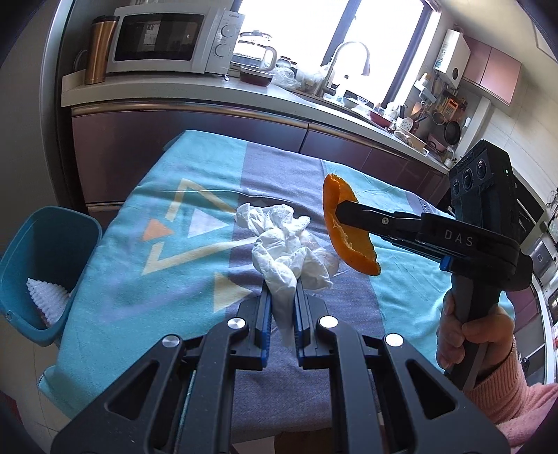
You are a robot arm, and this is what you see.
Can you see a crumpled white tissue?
Yes.
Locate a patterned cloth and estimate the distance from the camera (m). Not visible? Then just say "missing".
column 195, row 265, 0.177 metres
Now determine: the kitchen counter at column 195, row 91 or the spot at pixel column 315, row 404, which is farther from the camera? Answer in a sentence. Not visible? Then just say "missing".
Looking at the kitchen counter at column 195, row 91 and the spot at pixel column 315, row 404, the one further back is the kitchen counter at column 195, row 91.
